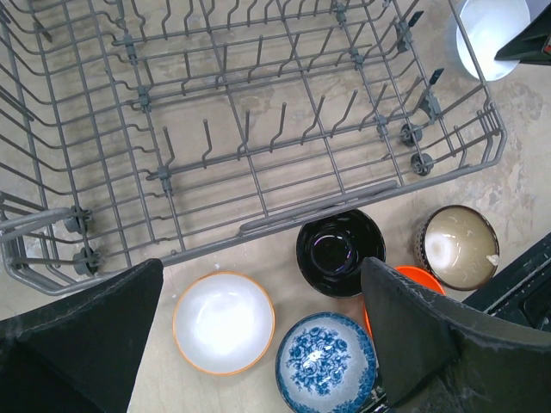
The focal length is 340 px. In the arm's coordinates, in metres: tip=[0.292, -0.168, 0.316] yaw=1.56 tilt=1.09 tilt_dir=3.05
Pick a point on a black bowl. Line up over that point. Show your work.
Black bowl: at (333, 244)
Going straight down, the gripper lands at: (237, 283)
Error right in the image ~ 0.126 m
Error up in the image ~ 0.052 m
Image right, in the arm's axes = (cos(yaw), sin(yaw)) = (cos(1.56), sin(1.56)) = (0.011, 1.000)
Image up, in the arm's axes = (-sin(yaw), cos(yaw)) = (-1.000, 0.011)
Move = error right * image right + error up * image up = 0.126 * (0.011, 1.000) + 0.052 * (-1.000, 0.011) = (-0.051, 0.127) m
New position = tip + move = (0.292, -0.168) + (-0.051, 0.127) = (0.241, -0.041) m
Distance to move = sqrt((-0.051)**2 + 0.127**2) = 0.137 m
Lined up before the move (within 0.02 m)? 0.137 >= 0.02, so no
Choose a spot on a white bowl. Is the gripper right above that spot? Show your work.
White bowl: at (225, 317)
Going straight down, the gripper lands at: (237, 283)
Error right in the image ~ -0.014 m
Error up in the image ~ -0.041 m
Image right, in the arm's axes = (cos(yaw), sin(yaw)) = (cos(1.56), sin(1.56)) = (0.011, 1.000)
Image up, in the arm's axes = (-sin(yaw), cos(yaw)) = (-1.000, 0.011)
Move = error right * image right + error up * image up = -0.014 * (0.011, 1.000) + (-0.041) * (-1.000, 0.011) = (0.041, -0.014) m
New position = tip + move = (0.292, -0.168) + (0.041, -0.014) = (0.333, -0.182) m
Distance to move = sqrt(0.041**2 + (-0.014)**2) = 0.043 m
Lined up (within 0.02 m)? 0.043 >= 0.02, so no
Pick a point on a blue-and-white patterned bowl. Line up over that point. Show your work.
Blue-and-white patterned bowl: at (325, 366)
Going straight down, the gripper lands at: (237, 283)
Error right in the image ~ 0.114 m
Error up in the image ~ -0.102 m
Image right, in the arm's axes = (cos(yaw), sin(yaw)) = (cos(1.56), sin(1.56)) = (0.011, 1.000)
Image up, in the arm's axes = (-sin(yaw), cos(yaw)) = (-1.000, 0.011)
Move = error right * image right + error up * image up = 0.114 * (0.011, 1.000) + (-0.102) * (-1.000, 0.011) = (0.103, 0.113) m
New position = tip + move = (0.292, -0.168) + (0.103, 0.113) = (0.395, -0.055) m
Distance to move = sqrt(0.103**2 + 0.113**2) = 0.153 m
Lined up before the move (within 0.02 m)? 0.153 >= 0.02, so no
